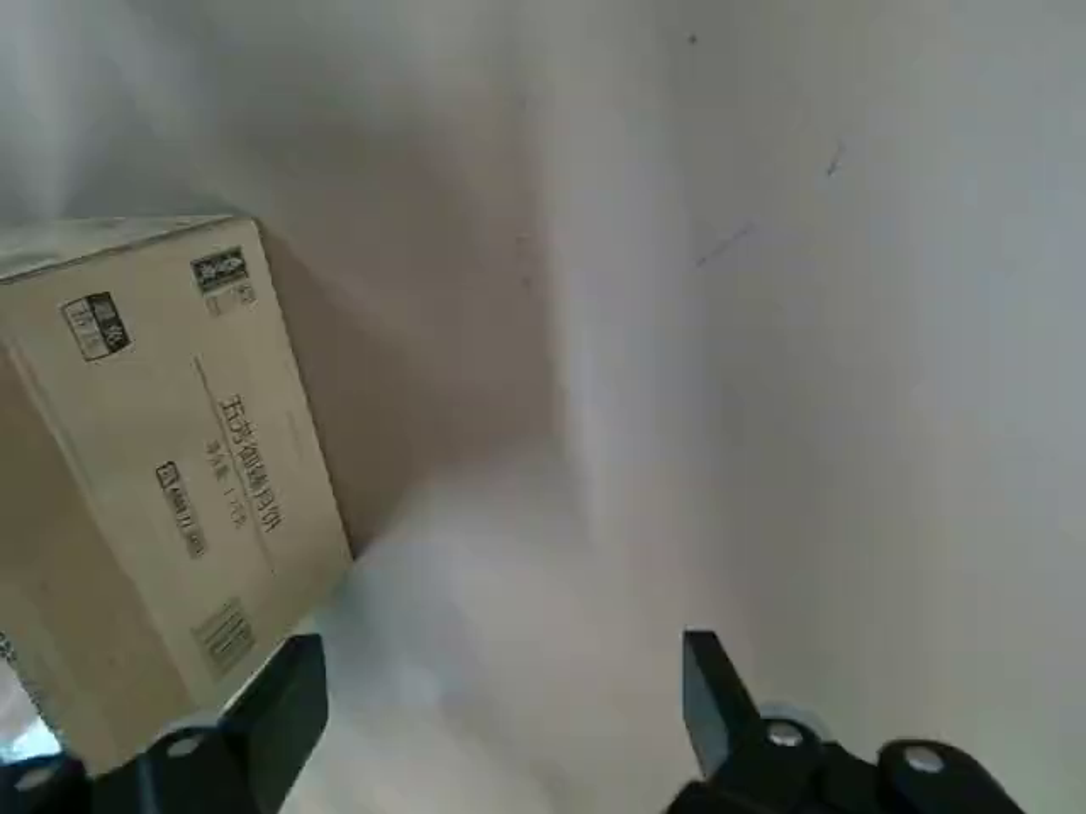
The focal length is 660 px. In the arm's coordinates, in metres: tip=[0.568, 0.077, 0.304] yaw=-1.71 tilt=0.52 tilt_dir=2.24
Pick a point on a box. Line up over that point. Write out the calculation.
Box: at (136, 494)
Where the gripper would land: (711, 285)
Offset right in the picture ≈ -0.336 m
Offset up in the picture ≈ -0.128 m
Picture right, in the arm's axes = (cos(yaw), sin(yaw)) = (cos(-1.71), sin(-1.71)) = (-0.139, -0.990)
Picture up, in the arm's axes = (-sin(yaw), cos(yaw)) = (0.990, -0.139)
Move = offset right · picture right + offset up · picture up = -0.336 · (-0.139, -0.990) + (-0.128) · (0.990, -0.139) = (-0.080, 0.350) m
Target = tip + move = (0.568, 0.077) + (-0.080, 0.350) = (0.488, 0.427) m
Length of the move = √((-0.080)² + 0.350²) = 0.359 m
Already lined up (within 0.02 m)? 0.359 ≥ 0.02, so no
